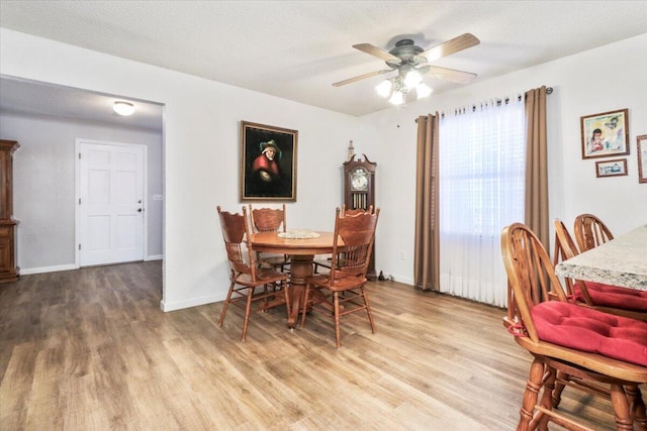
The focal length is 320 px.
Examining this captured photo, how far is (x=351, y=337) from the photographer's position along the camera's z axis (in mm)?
2498

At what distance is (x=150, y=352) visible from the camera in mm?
2236

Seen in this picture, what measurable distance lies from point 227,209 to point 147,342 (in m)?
1.55

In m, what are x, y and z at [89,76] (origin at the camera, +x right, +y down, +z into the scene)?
(-1.96, -1.17, 2.69)

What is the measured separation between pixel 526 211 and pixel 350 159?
2.14m

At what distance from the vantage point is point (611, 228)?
2564 millimetres

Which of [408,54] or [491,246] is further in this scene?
[491,246]

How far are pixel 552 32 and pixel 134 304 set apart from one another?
438 cm

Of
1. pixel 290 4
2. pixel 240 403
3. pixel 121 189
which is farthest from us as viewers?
pixel 121 189

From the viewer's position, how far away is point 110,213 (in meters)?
5.25

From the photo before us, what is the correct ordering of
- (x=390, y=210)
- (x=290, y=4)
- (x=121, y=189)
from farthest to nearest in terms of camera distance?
(x=121, y=189) > (x=390, y=210) > (x=290, y=4)

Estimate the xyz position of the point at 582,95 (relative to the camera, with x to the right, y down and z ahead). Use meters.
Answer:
(2.21, -1.02, 2.72)

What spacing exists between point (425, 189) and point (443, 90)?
3.71ft

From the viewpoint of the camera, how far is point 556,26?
229cm

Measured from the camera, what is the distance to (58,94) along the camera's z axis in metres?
3.70

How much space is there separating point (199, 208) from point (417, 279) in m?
2.61

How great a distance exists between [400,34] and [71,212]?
5255 mm

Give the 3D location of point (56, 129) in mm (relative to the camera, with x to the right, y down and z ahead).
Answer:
(-3944, -1267, 4719)

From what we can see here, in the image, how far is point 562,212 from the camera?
112 inches

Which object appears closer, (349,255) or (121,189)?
(349,255)

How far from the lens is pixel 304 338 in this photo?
249 centimetres

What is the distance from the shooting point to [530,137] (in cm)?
294

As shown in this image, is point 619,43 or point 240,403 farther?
point 619,43
